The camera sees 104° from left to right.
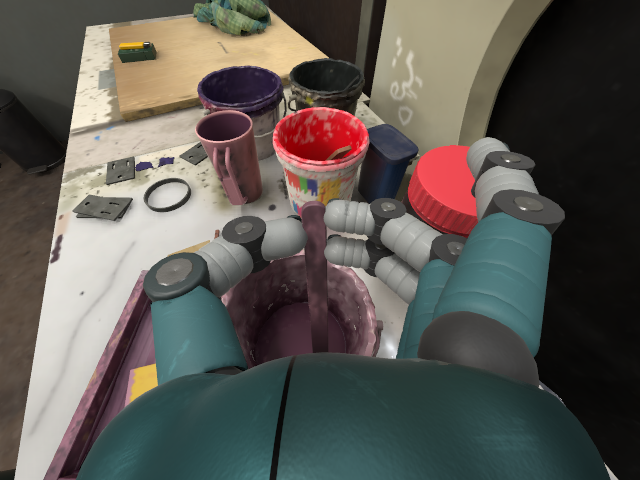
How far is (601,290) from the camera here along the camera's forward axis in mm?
457

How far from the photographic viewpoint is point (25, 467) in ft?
0.805

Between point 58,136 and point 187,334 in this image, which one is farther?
point 58,136

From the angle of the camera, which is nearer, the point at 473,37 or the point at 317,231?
the point at 317,231

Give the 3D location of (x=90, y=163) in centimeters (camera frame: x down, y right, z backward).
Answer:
(-15.2, -45.5, -49.8)

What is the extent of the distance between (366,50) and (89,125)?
74.1cm

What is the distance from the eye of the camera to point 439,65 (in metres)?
0.487

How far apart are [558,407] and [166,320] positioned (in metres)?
0.095

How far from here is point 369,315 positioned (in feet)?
0.661

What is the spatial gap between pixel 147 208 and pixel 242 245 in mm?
420

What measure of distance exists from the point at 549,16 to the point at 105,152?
0.830 meters

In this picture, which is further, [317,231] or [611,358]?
[611,358]

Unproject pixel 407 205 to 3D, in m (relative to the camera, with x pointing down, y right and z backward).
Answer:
(-0.035, 0.090, -0.257)

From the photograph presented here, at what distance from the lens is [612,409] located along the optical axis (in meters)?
0.509

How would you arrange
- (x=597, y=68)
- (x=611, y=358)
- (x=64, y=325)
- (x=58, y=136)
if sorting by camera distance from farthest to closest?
1. (x=58, y=136)
2. (x=611, y=358)
3. (x=597, y=68)
4. (x=64, y=325)

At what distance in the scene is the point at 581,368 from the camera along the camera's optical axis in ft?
1.764

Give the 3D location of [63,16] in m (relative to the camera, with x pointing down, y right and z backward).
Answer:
(-1.147, -1.316, -1.288)

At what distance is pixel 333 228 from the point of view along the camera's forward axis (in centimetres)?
11.9

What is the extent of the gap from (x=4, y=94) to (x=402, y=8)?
6.400 ft

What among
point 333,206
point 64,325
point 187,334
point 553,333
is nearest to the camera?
point 187,334

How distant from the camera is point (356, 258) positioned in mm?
128

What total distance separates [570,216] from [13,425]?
1.642m

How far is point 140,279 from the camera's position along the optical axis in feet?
1.097
